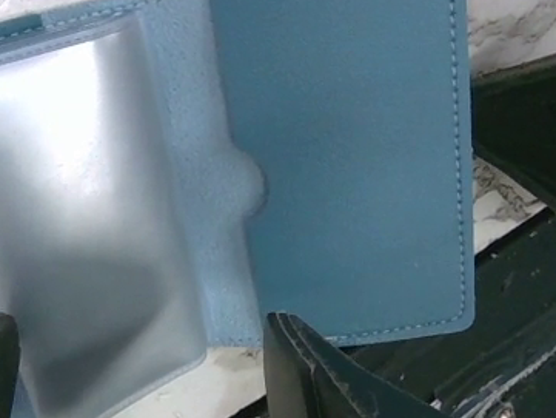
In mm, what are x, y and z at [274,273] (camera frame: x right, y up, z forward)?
(-1, -18, 184)

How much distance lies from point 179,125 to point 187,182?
0.58 inches

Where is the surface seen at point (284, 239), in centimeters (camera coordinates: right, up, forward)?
(0.1, -0.8, 18.1)

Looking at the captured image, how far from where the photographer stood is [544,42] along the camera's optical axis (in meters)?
0.26

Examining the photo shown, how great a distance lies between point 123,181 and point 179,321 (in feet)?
0.14

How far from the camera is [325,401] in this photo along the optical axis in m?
0.10

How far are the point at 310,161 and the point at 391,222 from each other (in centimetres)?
2.7

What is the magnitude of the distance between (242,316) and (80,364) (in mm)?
49

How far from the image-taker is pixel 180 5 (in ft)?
0.51

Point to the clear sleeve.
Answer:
(54, 221)

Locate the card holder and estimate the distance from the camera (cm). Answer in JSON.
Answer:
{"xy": [350, 159], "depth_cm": 17.3}

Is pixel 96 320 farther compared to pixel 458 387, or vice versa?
pixel 458 387

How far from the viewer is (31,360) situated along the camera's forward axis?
14.8 centimetres

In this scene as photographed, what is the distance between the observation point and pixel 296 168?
17.4cm

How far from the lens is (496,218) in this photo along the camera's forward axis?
0.27 m

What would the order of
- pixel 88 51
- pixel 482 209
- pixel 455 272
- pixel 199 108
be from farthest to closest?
pixel 482 209
pixel 455 272
pixel 199 108
pixel 88 51

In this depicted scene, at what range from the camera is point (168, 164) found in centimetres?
16.4

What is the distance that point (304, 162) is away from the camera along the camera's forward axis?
6.81 inches

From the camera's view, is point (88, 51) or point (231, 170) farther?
point (231, 170)
